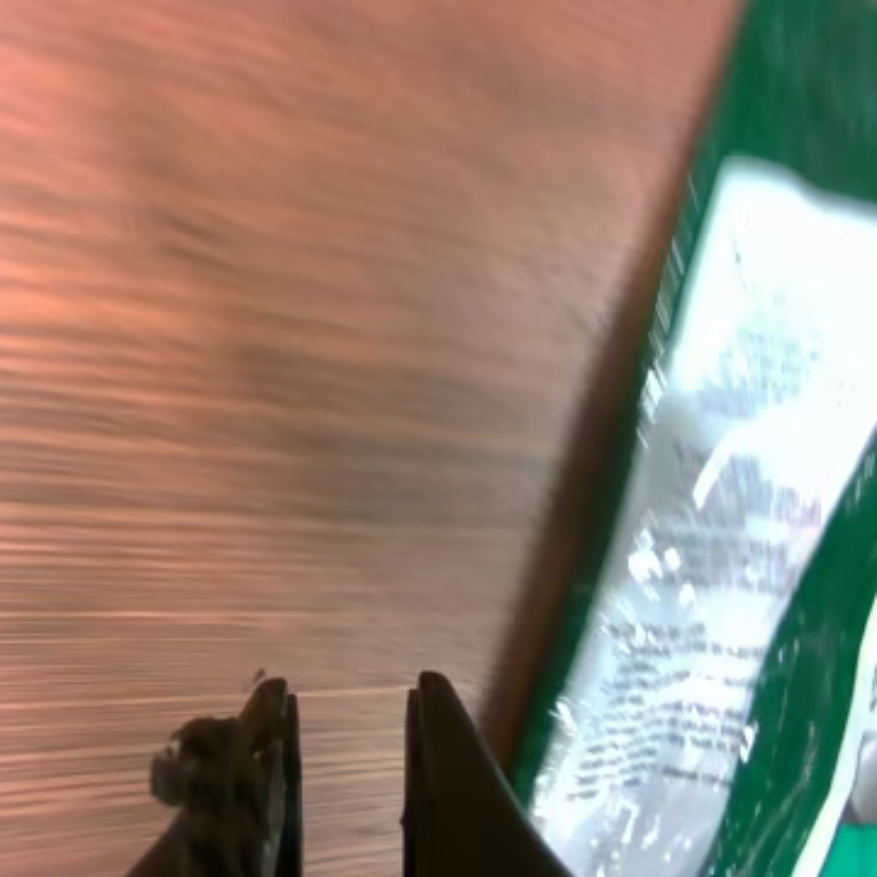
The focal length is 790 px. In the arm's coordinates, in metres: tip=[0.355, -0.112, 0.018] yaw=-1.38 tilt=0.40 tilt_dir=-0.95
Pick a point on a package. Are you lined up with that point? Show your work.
Package: pixel (800, 722)
Spot straight below the gripper: (278, 596)
Error right in the picture ≈ 0.126 m
Error up in the picture ≈ -0.057 m
Picture right, in the arm's axes = (cos(yaw), sin(yaw)) = (cos(-1.38), sin(-1.38)) = (0.190, -0.982)
Picture up, in the arm's axes = (-sin(yaw), cos(yaw)) = (0.982, 0.190)
Move = error right · picture right + error up · picture up = 0.126 · (0.190, -0.982) + (-0.057) · (0.982, 0.190) = (-0.032, -0.135) m
Target = tip + move = (0.355, -0.112) + (-0.032, -0.135) = (0.323, -0.247) m
Length of the move = √((-0.032)² + (-0.135)²) = 0.139 m
Lined up (within 0.02 m)? 0.139 ≥ 0.02, so no
